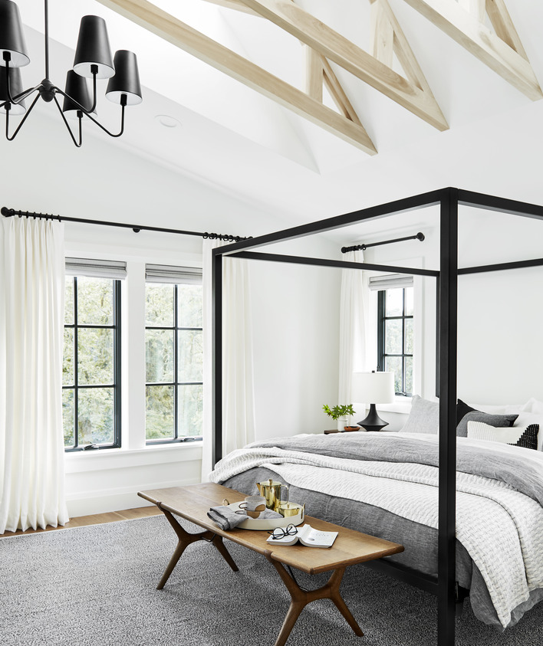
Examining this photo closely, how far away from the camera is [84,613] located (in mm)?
2798

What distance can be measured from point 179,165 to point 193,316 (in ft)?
4.16

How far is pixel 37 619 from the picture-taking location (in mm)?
2748

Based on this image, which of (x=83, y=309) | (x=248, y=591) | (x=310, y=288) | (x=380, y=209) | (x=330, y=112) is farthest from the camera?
(x=310, y=288)

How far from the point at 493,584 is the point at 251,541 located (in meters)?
0.95

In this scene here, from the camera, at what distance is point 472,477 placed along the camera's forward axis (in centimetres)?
284

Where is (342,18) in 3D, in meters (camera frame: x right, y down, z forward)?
(0.41, -1.75, 3.45)

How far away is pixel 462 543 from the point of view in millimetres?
2319

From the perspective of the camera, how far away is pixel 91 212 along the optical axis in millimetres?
4635

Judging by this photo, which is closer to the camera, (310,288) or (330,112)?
(330,112)

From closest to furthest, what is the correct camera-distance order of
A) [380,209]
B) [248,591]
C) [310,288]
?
1. [380,209]
2. [248,591]
3. [310,288]

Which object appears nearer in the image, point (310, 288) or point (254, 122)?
point (254, 122)

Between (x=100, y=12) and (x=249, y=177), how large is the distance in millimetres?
1701

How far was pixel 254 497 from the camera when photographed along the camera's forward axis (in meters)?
2.86

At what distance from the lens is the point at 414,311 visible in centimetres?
518

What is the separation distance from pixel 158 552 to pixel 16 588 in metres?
0.84

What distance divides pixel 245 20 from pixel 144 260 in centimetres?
199

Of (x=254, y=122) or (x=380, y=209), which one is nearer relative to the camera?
(x=380, y=209)

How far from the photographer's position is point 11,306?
4.19 m

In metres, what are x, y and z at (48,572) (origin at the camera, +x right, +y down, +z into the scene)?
(-1.24, 1.40, 3.36)

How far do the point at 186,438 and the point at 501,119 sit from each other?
3.43m

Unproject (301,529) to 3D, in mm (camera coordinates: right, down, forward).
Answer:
(131, 896, 2598)

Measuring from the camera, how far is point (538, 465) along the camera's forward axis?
284cm
